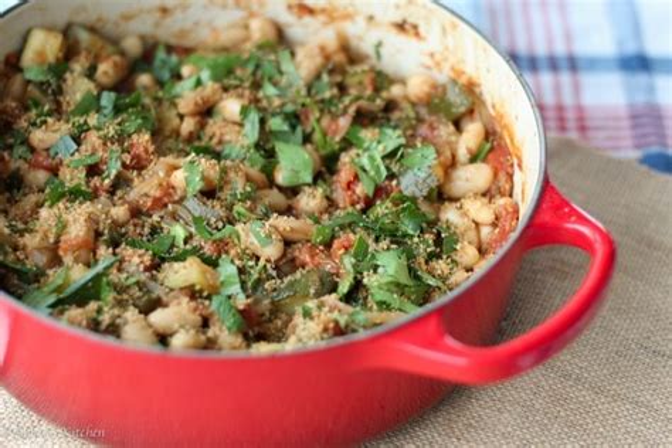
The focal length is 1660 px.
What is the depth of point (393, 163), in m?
0.702
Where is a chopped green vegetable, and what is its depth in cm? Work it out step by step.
Pixel: (227, 295)
Opposite edges: (226, 257), (231, 332)
Size in the image = √((231 − 226)² + (332 − 257)²) = 75 px
True size ≈ 2.8 cm
Distance = focal length × true size ÷ size in the image = 1660 × 2.8 ÷ 75 = 62.0 cm
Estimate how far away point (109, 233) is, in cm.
64.4
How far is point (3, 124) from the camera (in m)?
0.709
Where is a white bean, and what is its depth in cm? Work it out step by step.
Pixel: (175, 318)
Opposite edges: (148, 321), (199, 315)
Size in the image = √((199 − 148)² + (321 − 315)²) = 51 px
True size ≈ 1.8 cm
Distance = focal length × true size ÷ size in the image = 1660 × 1.8 ÷ 51 = 58.6 cm
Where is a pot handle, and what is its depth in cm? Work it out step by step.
Pixel: (536, 339)
Opposite edges: (428, 376), (607, 234)
Size in the image = √((607 − 428)² + (376 − 234)²) = 228 px
True size ≈ 7.8 cm
Distance = focal length × true size ÷ size in the image = 1660 × 7.8 ÷ 228 = 56.8 cm
